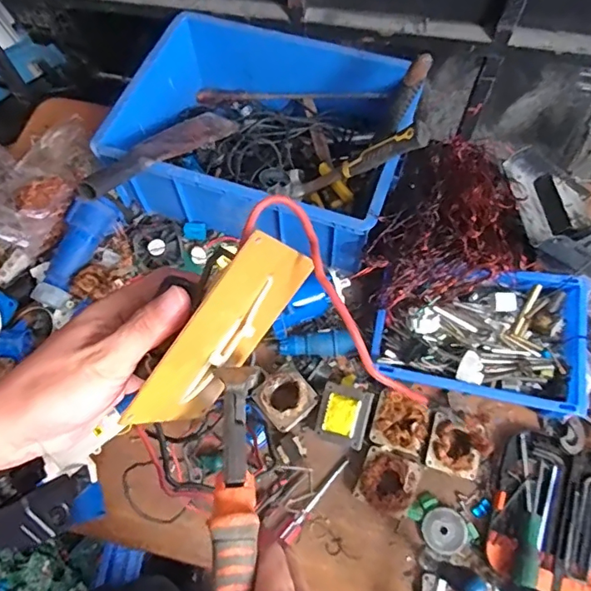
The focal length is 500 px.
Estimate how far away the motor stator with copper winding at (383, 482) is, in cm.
73.9
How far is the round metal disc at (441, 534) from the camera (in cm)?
72.2
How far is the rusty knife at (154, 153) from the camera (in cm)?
83.5
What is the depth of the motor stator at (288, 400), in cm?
78.4
